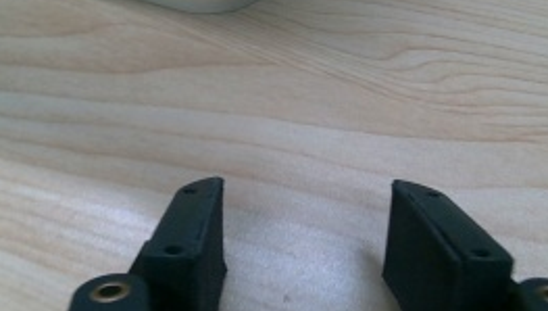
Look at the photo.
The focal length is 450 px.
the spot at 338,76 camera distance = 14.7 centimetres
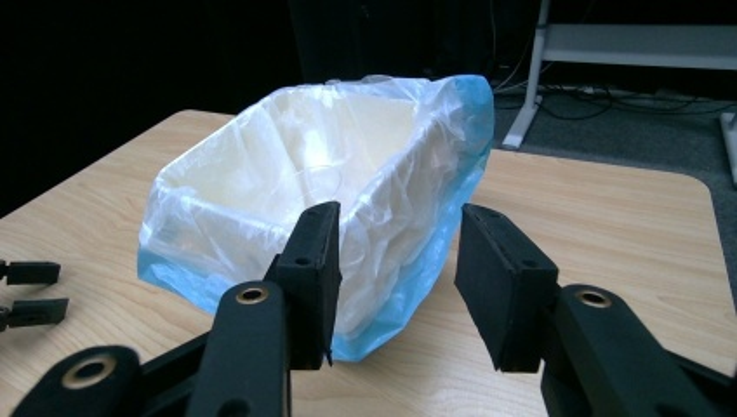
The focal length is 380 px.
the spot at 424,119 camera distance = 25.8 centimetres
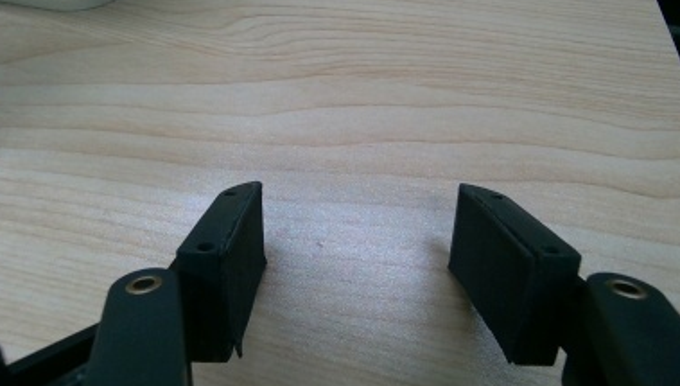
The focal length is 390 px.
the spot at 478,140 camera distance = 13.2 centimetres
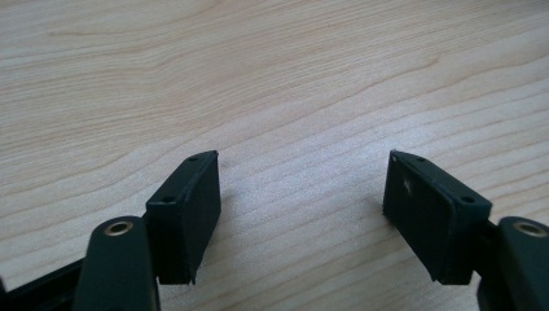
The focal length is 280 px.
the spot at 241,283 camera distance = 10.0 centimetres
